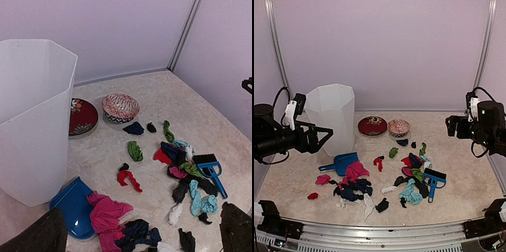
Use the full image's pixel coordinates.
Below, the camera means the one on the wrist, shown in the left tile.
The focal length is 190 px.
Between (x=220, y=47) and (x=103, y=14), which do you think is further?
(x=220, y=47)

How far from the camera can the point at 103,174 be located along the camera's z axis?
451 millimetres

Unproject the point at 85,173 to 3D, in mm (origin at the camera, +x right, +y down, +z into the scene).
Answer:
(-102, 117, 443)

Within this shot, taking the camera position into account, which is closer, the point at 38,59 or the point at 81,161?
the point at 38,59

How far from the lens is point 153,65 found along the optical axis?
901mm

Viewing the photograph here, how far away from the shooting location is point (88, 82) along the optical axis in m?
0.729

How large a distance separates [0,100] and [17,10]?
0.925 feet

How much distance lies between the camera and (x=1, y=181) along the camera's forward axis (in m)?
0.227

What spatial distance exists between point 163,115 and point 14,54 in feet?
1.699

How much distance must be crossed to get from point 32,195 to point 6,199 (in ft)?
0.395

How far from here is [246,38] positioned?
60.6 cm

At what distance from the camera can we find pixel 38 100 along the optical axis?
0.356 m

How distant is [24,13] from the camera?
405mm

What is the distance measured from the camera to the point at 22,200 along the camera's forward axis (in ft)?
1.011

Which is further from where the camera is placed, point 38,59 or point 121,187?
point 121,187

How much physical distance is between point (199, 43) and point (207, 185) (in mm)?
687

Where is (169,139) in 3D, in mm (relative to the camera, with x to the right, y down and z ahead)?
(135, 42, 569)
